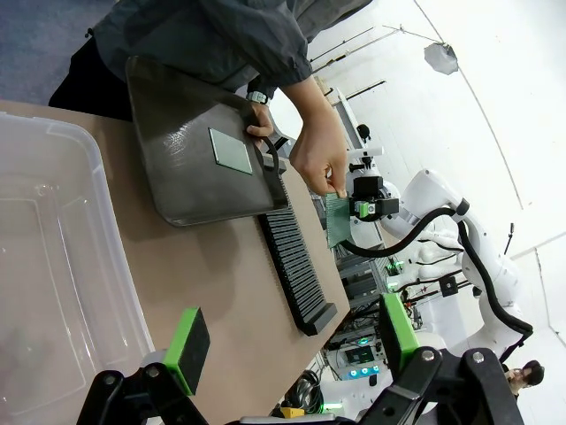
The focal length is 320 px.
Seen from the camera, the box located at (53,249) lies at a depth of 0.32 metres.
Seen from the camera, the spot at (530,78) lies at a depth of 2.58 metres.
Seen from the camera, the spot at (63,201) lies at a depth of 0.35 metres.
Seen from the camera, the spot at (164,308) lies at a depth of 0.44 metres.
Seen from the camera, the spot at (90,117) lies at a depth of 0.44 metres.
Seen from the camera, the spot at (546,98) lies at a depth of 2.51 metres.
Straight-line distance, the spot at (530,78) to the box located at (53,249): 4.12 metres.
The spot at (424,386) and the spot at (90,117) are 0.54 metres apart.
